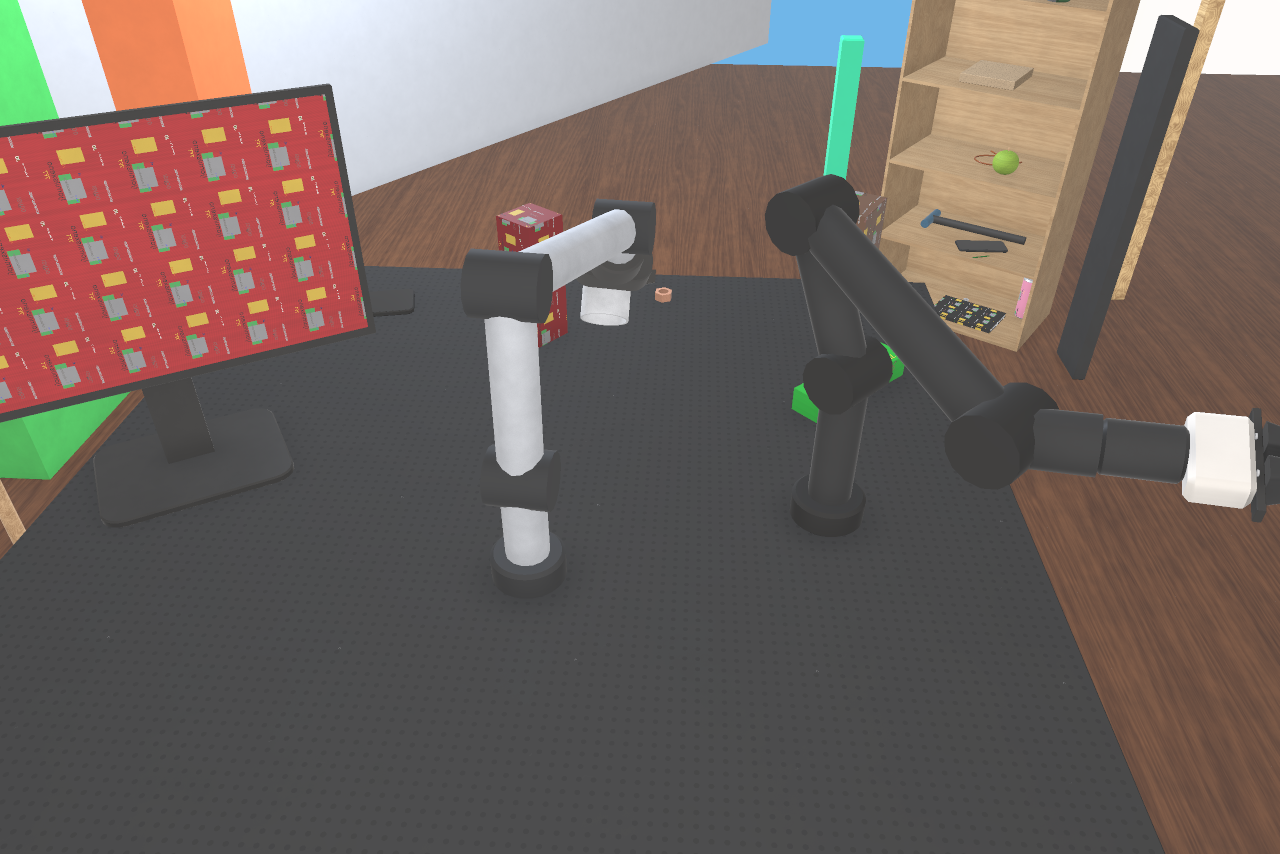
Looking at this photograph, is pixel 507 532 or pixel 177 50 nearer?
pixel 507 532

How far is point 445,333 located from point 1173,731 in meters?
1.494

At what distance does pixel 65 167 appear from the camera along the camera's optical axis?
944 millimetres

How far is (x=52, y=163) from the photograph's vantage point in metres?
0.936

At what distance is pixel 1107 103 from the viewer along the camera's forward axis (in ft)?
8.614

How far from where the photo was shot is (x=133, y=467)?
3.820 feet

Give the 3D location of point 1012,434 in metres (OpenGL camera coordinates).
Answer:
(0.285, -0.006, -0.716)

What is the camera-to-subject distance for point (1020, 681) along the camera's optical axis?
0.912m

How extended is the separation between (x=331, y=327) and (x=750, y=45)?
5.268 meters

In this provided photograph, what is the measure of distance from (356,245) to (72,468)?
1.665 metres

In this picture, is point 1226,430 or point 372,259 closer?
point 1226,430

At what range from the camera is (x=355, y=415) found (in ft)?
4.188

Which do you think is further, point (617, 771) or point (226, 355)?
point (226, 355)

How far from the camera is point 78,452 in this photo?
2.411 m

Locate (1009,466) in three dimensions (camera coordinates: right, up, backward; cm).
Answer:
(28.6, -3.1, -72.6)

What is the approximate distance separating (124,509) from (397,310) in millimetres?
539

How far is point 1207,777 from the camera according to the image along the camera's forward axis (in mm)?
1653

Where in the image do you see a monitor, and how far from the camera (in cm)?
[175,277], 105.0 cm
